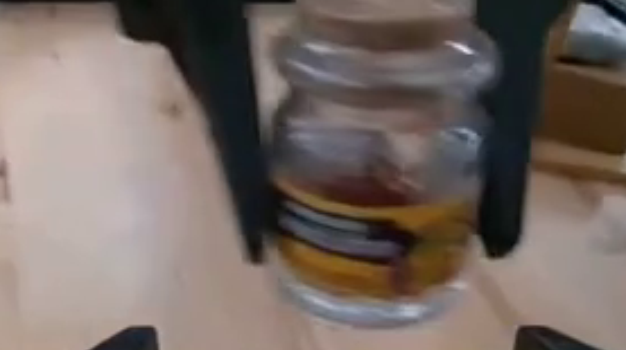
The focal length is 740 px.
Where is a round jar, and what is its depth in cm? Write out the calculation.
Position in the image: (385, 59)
Edge pixels: (271, 143), (479, 153)
Size in the image = √((479 - 271)² + (153 - 143)²) = 208 px
Real size ≈ 3.7 cm
Distance from the camera = focal length × real size / size in the image = 740 × 3.7 / 208 = 13.2 cm
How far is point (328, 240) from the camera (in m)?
0.13
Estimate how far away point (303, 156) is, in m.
0.13
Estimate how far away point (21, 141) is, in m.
0.41
